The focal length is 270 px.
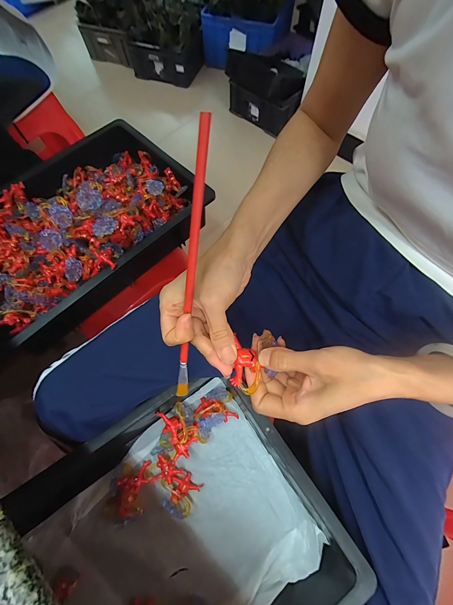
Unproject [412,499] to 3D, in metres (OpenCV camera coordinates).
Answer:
(0.236, 0.248, 0.339)

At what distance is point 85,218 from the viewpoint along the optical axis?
1.465 feet

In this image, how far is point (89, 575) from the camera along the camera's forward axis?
1.177 feet

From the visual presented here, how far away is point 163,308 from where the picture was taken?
24.6cm

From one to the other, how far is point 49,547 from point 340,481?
0.41 metres

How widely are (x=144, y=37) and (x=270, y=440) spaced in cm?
207.5

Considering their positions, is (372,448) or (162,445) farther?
(162,445)

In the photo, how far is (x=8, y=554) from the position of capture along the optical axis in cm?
18.4

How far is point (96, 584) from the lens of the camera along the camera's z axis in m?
0.36

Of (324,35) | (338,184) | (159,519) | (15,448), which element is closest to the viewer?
(338,184)

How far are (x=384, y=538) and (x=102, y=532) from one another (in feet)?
1.22

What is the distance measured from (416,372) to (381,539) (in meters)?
0.26

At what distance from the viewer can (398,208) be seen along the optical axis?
0.851ft

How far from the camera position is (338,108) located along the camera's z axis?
0.960 feet

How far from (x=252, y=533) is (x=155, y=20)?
2169 millimetres

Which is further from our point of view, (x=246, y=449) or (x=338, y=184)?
(x=246, y=449)

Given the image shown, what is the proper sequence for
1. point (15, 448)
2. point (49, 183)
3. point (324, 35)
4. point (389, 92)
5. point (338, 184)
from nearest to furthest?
point (389, 92), point (338, 184), point (49, 183), point (15, 448), point (324, 35)

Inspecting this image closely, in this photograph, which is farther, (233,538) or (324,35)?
(324,35)

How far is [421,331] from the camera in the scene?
0.945ft

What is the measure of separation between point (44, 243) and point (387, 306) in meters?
0.49

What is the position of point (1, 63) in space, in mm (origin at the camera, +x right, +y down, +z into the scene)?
(-802, -850, 954)

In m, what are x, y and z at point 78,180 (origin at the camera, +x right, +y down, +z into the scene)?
(-0.319, -0.263, 0.578)

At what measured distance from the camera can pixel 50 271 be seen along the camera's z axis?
0.46 m
